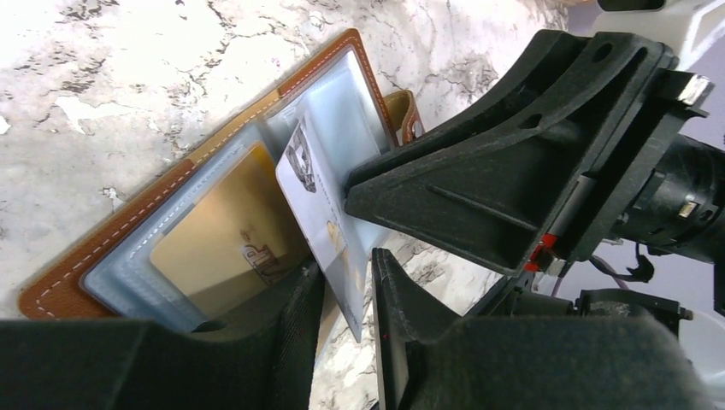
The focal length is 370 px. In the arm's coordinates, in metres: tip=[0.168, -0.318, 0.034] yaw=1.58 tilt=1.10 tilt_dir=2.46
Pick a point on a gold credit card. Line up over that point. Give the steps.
Gold credit card: pixel (235, 243)
Spot straight below the gripper: (338, 253)
Offset right in the image: about -0.036 m
Offset up in the image: about 0.007 m
Image right, in the arm's axes = (cos(yaw), sin(yaw)) = (cos(1.58), sin(1.58)) = (-0.009, 1.000)
Image up, in the arm's axes = (-sin(yaw), cos(yaw)) = (-1.000, -0.009)
Move = offset right * image right + offset up * image up = -0.036 * (-0.009, 1.000) + 0.007 * (-1.000, -0.009) = (-0.007, -0.036) m
New position = tip + move = (0.168, -0.318) + (-0.007, -0.036) = (0.161, -0.354) m
Distance to move = sqrt((-0.007)^2 + (-0.036)^2) = 0.037 m
Already lined up (within 0.02 m)? 0.037 >= 0.02, so no
